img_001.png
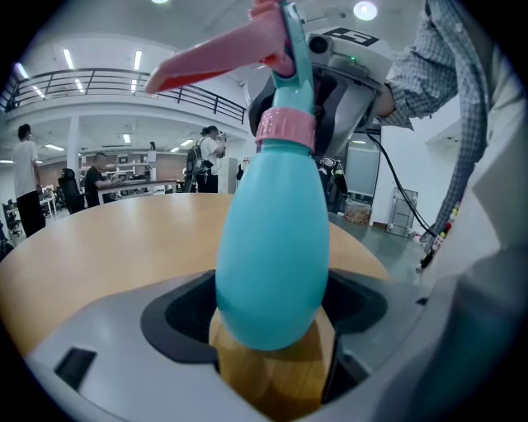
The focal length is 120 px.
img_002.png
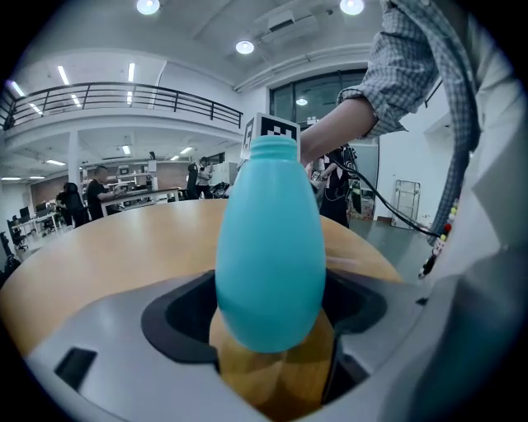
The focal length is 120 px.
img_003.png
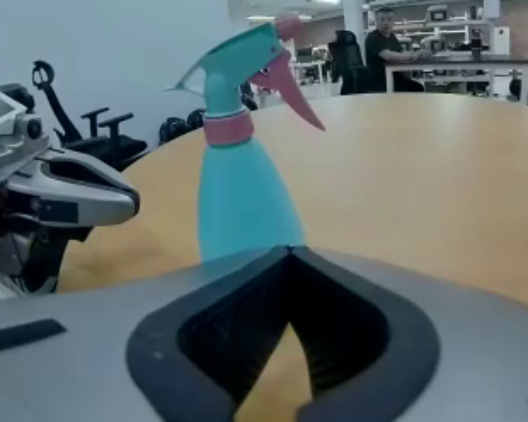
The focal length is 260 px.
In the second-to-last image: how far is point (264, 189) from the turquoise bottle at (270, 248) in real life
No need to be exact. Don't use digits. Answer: Three centimetres
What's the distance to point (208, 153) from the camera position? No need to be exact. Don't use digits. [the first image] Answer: One hundred forty-six centimetres
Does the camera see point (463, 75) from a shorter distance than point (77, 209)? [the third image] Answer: Nope
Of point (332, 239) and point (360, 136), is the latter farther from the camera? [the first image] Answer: Yep
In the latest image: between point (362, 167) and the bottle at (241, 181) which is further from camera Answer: Point (362, 167)
